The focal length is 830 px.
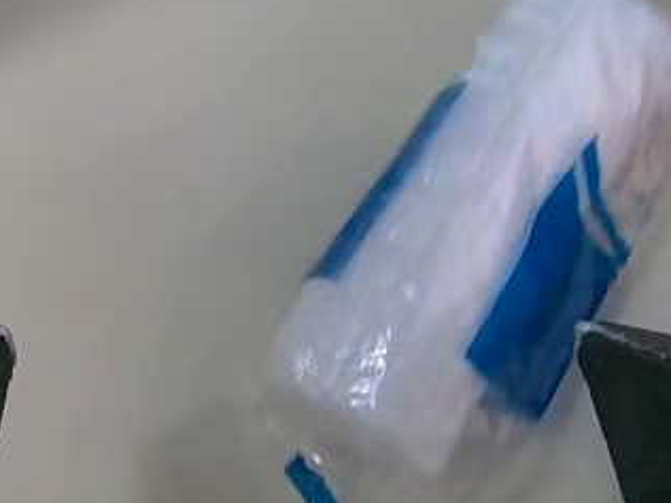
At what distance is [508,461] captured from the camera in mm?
129

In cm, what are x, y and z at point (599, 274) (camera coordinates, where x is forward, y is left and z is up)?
(13.1, -3.9, -0.4)

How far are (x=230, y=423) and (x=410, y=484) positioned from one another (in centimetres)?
3.0

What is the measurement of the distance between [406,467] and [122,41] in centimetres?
9.9

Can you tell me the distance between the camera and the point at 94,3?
0.16m

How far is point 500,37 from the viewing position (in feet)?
0.46

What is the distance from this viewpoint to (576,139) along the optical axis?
0.13 m

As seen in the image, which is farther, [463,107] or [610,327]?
[463,107]

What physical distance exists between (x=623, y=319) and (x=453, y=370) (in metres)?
0.04

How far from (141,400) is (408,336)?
4.6cm

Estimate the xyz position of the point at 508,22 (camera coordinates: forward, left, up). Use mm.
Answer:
(143, -27, 37)

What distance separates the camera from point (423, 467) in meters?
0.12

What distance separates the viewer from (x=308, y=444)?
0.400 ft

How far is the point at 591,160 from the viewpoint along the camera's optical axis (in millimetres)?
129

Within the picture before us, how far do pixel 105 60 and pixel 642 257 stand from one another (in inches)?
4.06

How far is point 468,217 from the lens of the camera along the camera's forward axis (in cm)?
12.2

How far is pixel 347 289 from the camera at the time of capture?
0.12 metres

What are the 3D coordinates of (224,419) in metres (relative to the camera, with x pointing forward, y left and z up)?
(0.131, 0.018, -0.027)

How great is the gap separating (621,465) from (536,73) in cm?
6.1
